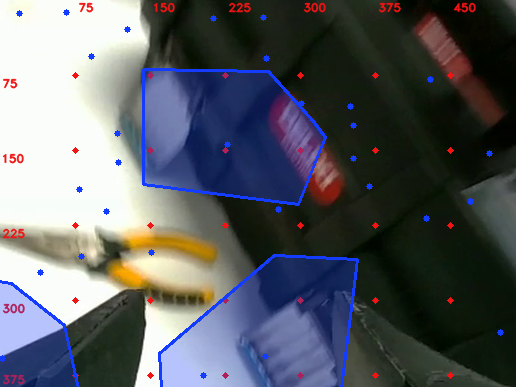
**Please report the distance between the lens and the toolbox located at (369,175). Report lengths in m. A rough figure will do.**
0.31

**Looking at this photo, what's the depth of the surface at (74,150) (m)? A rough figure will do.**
0.42

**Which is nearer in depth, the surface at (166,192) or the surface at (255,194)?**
surface at (255,194)

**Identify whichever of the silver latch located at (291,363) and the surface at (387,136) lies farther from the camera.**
silver latch located at (291,363)

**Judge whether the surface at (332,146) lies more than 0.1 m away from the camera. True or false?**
true

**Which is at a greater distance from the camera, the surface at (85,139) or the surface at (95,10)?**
surface at (95,10)

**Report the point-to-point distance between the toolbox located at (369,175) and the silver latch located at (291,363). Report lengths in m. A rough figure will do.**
0.15

